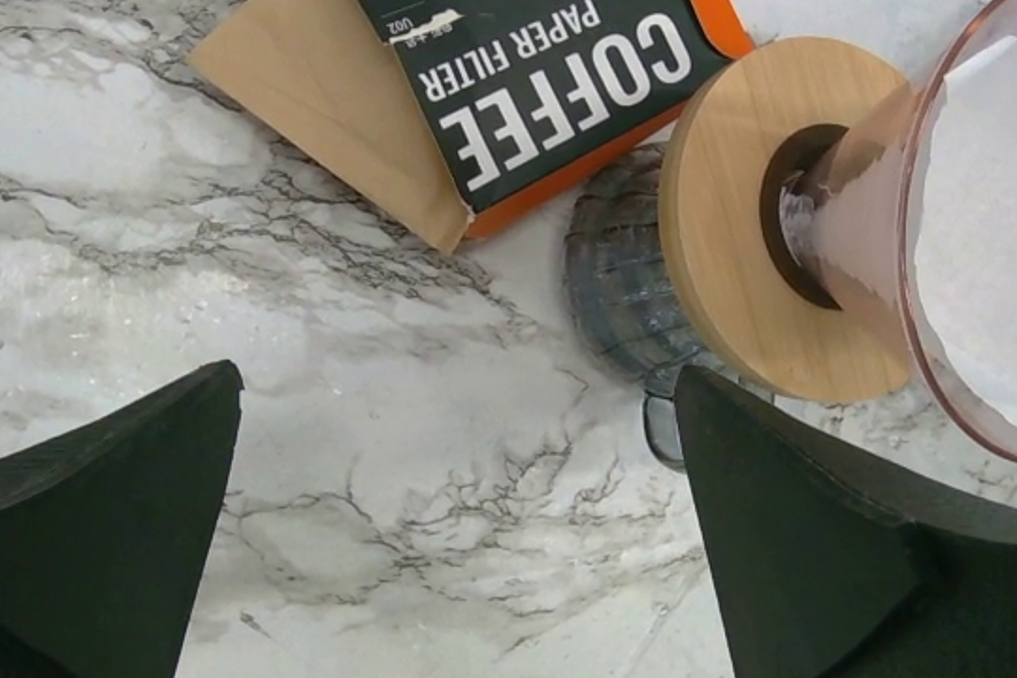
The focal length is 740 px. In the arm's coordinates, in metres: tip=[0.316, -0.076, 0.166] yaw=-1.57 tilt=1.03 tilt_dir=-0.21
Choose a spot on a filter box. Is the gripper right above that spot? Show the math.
Filter box: at (513, 16)
Spot straight below the gripper: (347, 379)
Error right in the image ≈ 0.047 m
Error up in the image ≈ 0.129 m
Image right, in the arm's axes = (cos(yaw), sin(yaw)) = (cos(-1.57), sin(-1.57)) = (0.001, -1.000)
Image up, in the arm's axes = (-sin(yaw), cos(yaw)) = (1.000, 0.001)
Move = error right * image right + error up * image up = 0.047 * (0.001, -1.000) + 0.129 * (1.000, 0.001) = (0.129, -0.047) m
New position = tip + move = (0.316, -0.076) + (0.129, -0.047) = (0.445, -0.123) m
Length of the move = sqrt(0.129^2 + (-0.047)^2) = 0.137 m
Lined up (within 0.02 m)? 0.137 >= 0.02, so no
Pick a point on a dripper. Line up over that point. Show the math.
Dripper: at (861, 204)
Spot straight below the gripper: (347, 379)
Error right in the image ≈ 0.095 m
Error up in the image ≈ 0.040 m
Image right, in the arm's axes = (cos(yaw), sin(yaw)) = (cos(-1.57), sin(-1.57)) = (0.001, -1.000)
Image up, in the arm's axes = (-sin(yaw), cos(yaw)) = (1.000, 0.001)
Move = error right * image right + error up * image up = 0.095 * (0.001, -1.000) + 0.040 * (1.000, 0.001) = (0.040, -0.095) m
New position = tip + move = (0.316, -0.076) + (0.040, -0.095) = (0.356, -0.171) m
Length of the move = sqrt(0.040^2 + (-0.095)^2) = 0.103 m
Lined up before moving (within 0.02 m)? 0.103 >= 0.02, so no
